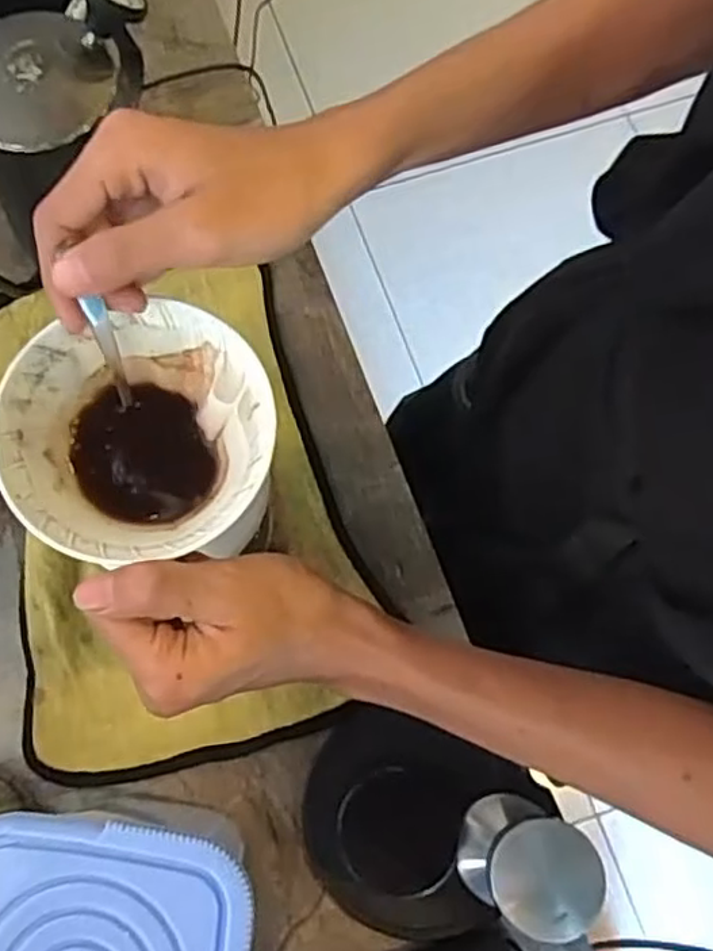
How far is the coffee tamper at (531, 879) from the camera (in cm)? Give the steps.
Endpoints: (527, 802), (527, 940)
Physical size ~ 7.1 cm
Apparent size = 940 - 802 = 138 px
Focal length ~ 810 px
Depth = focal length * physical size / apparent size = 810 * 7.1 / 138 = 41.7 cm
